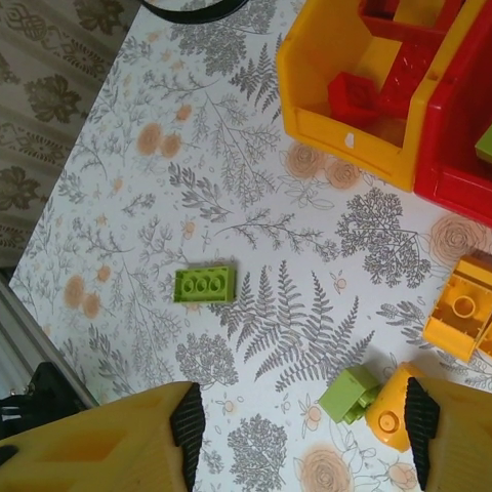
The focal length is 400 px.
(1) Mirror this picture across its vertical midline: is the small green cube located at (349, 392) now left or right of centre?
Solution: Left.
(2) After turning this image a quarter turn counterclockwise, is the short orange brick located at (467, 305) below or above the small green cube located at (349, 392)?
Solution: Above.
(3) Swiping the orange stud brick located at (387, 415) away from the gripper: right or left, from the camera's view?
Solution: Right.
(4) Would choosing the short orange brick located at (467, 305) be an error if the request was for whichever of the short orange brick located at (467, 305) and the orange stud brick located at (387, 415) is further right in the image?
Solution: No.
